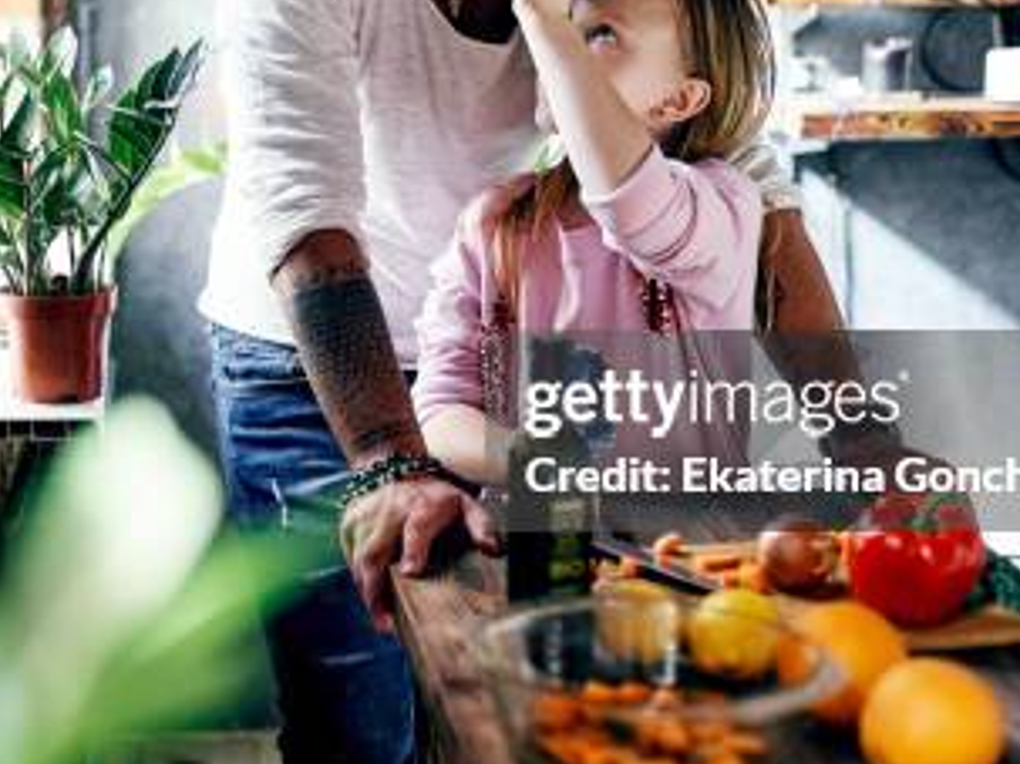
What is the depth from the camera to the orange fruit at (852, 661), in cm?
118.1
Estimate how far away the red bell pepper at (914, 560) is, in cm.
135.8
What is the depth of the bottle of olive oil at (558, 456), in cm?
139.0
